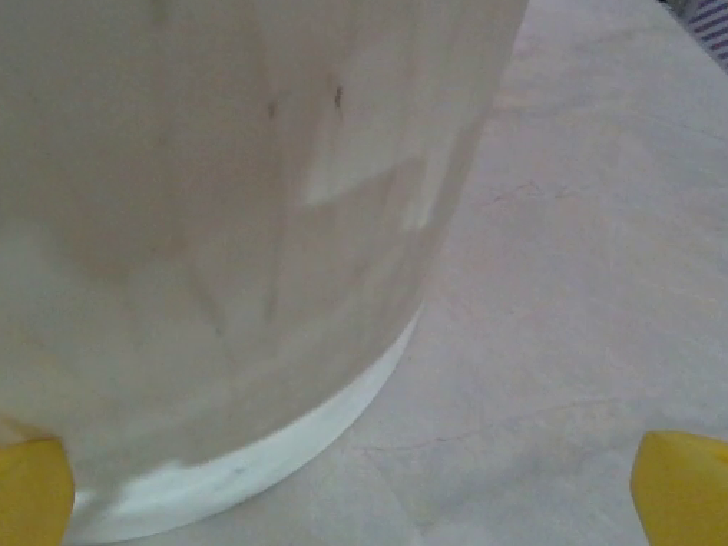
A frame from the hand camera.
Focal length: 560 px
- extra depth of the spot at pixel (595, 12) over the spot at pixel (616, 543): 0.20 m.
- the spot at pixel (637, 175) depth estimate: 0.26 m.
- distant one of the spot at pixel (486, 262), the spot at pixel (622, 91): The spot at pixel (622, 91).
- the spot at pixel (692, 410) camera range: 0.19 m.
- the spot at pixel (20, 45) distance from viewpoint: 0.05 m.
